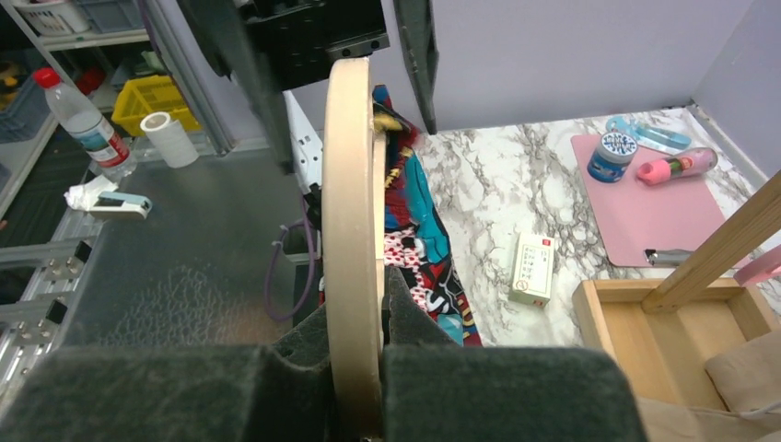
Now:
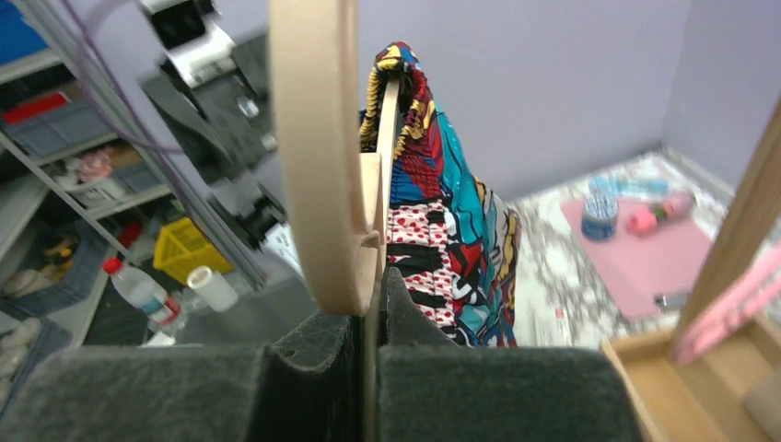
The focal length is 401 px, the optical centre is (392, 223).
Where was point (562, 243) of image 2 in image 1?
[564, 176]
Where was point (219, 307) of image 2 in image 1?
[174, 161]
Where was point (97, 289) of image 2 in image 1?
[44, 132]
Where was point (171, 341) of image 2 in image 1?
[113, 187]
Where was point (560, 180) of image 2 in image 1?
[575, 116]
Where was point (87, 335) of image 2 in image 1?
[27, 179]
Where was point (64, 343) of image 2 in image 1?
[2, 179]
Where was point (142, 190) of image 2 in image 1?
[108, 30]
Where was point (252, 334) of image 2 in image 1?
[207, 198]
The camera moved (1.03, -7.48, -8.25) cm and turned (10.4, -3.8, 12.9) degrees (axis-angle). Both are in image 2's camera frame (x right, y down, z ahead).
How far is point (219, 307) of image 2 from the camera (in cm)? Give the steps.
In image 1: (174, 161)
Lens distortion: small
With the camera's turn undone = (174, 161) rotated by (-10.4, 3.8, -12.9) degrees = (207, 280)
Shift in y = 280 − 307 = -27 px
Pixels from centre = 280 − 223 = 57 px
Depth = (focal length × move down − pixels from centre × move ahead) / shift = (401 × (-7.48) − 57 × (-8.25)) / (-27) = (-2999.48 − (-470.25)) / (-27) = -2529.23 / (-27) = 93.7 cm
